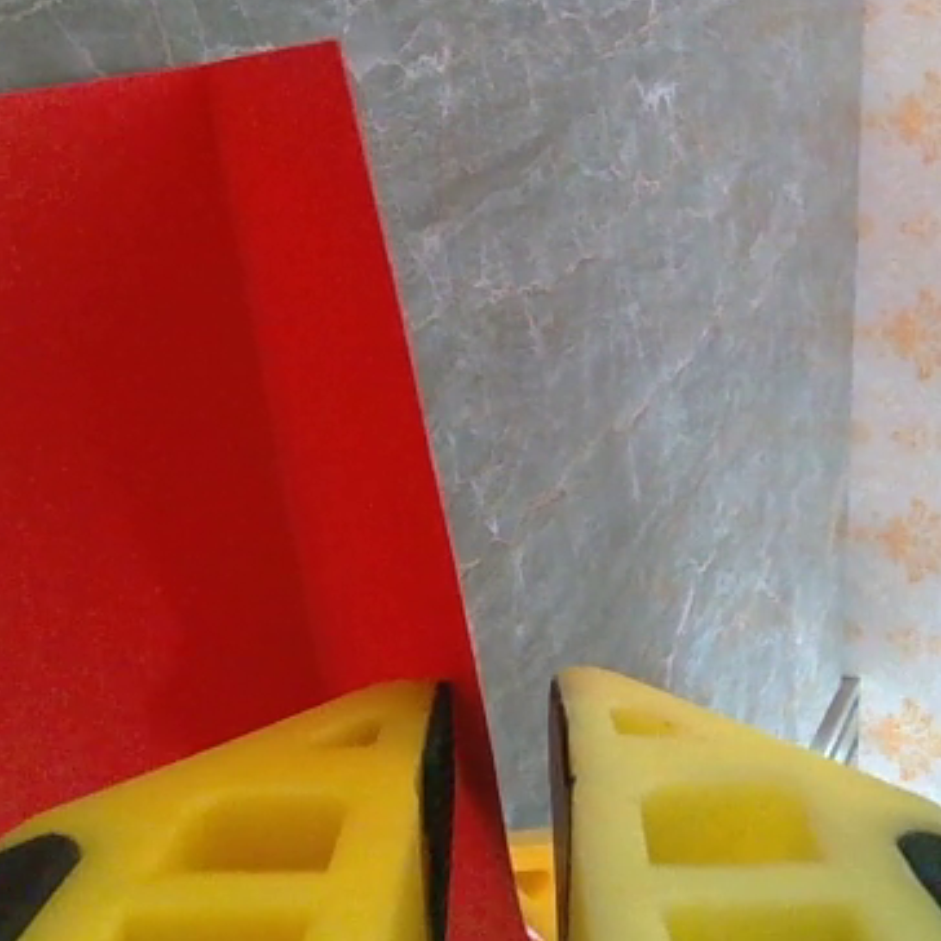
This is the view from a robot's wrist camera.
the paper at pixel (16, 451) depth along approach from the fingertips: 1 inch
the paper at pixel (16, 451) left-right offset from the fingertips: left 2 inches
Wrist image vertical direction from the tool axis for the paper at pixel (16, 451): up
